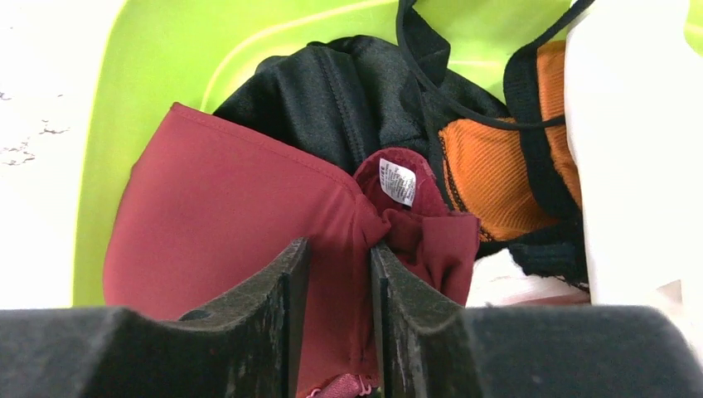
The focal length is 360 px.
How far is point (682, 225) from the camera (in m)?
0.09
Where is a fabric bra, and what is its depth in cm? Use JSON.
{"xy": [215, 215], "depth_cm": 15.5}
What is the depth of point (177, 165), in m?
0.16
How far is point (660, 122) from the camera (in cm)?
11.2
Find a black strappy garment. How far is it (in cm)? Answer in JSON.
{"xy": [332, 99], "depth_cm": 16.4}
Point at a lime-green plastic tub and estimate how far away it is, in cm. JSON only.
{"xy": [150, 67], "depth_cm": 17.6}
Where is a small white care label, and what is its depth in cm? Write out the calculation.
Pixel: (399, 183)
Endpoints: (380, 176), (415, 190)
Apparent size = sqrt((415 - 380)^2 + (190 - 176)^2) = 38 px
True size: about 1.6 cm
Distance from the camera = focal length * true size / apparent size = 360 * 1.6 / 38 = 15.2 cm
